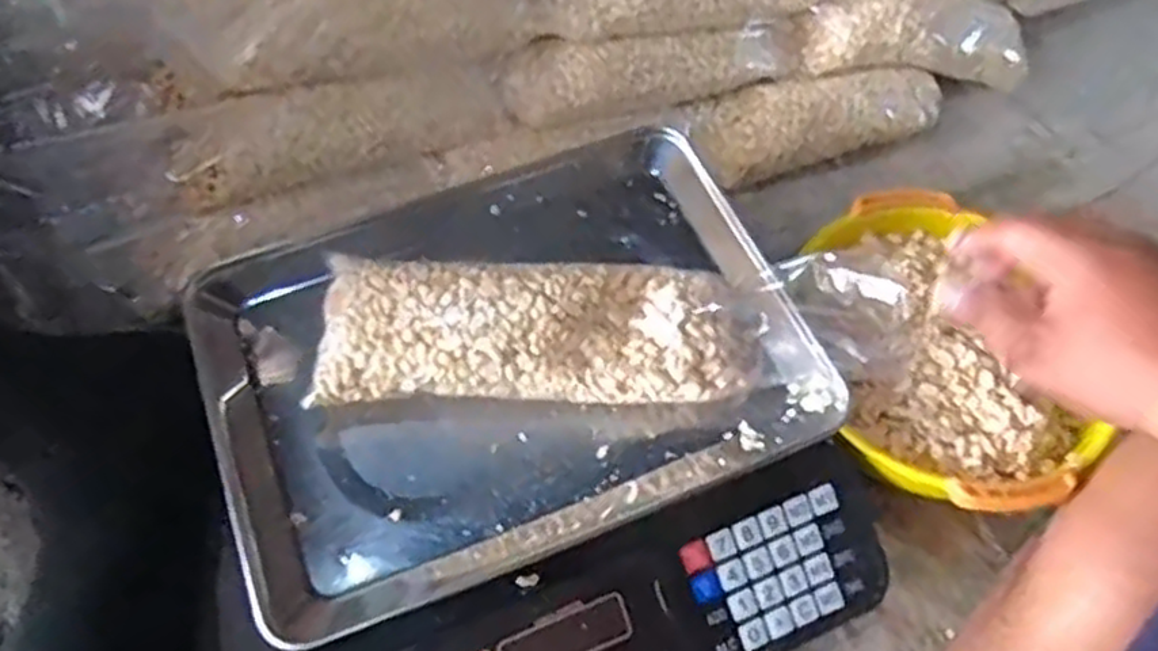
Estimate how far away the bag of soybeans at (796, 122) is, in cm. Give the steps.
Endpoints: (698, 152), (934, 80)
Physical span ≈ 20.5 cm
Span in the image = √((934 - 698)² + (152 - 80)²) = 247 px
Focal length ≈ 880 px
Depth = focal length × physical span / span in the image = 880 × 20.5 / 247 = 73.0 cm
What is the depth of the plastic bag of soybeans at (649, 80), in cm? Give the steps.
Endpoints: (502, 91), (796, 41)
Physical span ≈ 23.3 cm
Span in the image = √((796 - 502)² + (91 - 41)²) = 298 px
Depth = focal length × physical span / span in the image = 880 × 23.3 / 298 = 68.8 cm
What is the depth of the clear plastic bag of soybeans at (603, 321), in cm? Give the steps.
Endpoints: (323, 330), (903, 330)
Physical span ≈ 32.0 cm
Span in the image = 903 - 323 = 580 px
Depth = focal length × physical span / span in the image = 880 × 32.0 / 580 = 48.6 cm
